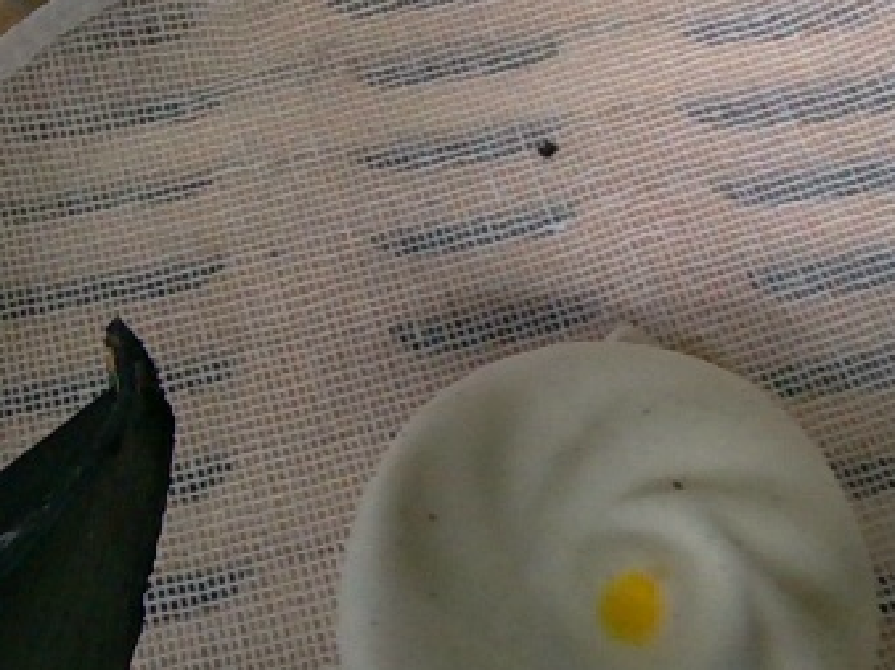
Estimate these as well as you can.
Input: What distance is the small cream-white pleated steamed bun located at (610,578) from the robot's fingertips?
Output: 16 mm
